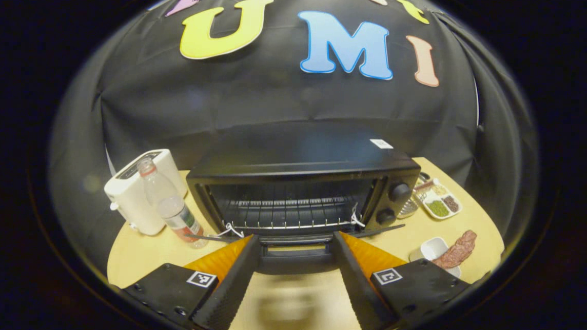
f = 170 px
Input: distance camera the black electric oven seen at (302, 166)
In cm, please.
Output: Somewhere near 20.0 cm.
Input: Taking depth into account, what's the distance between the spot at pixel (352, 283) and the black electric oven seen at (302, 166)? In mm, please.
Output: About 154 mm apart.
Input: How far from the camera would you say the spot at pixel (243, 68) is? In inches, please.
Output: Maybe 15.6 in.
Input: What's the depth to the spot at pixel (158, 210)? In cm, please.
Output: That's 18.8 cm.
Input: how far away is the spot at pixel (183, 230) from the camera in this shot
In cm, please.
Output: 22.5 cm.
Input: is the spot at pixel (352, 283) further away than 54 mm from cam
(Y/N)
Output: Y
